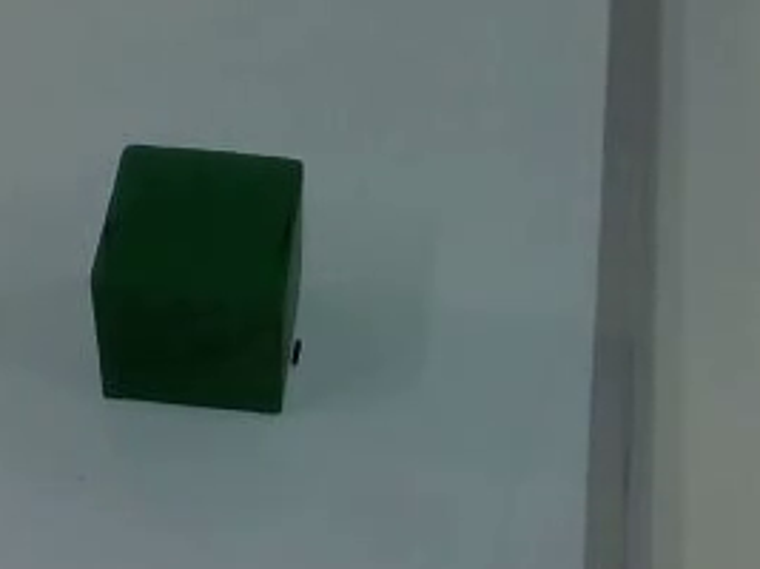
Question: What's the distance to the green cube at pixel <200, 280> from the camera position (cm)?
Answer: 43.0

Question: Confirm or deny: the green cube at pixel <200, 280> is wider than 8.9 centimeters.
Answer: No.

